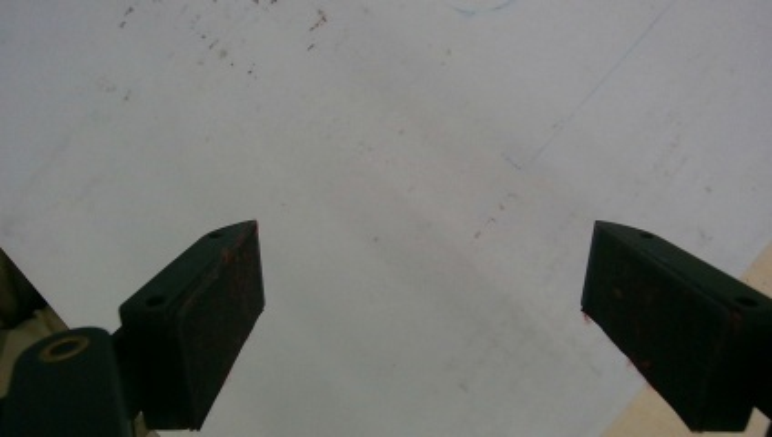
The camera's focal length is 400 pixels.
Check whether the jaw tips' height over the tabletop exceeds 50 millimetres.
Yep.
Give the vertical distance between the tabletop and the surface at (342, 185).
Approximately 0 millimetres.
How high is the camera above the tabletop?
Approximately 229 millimetres.
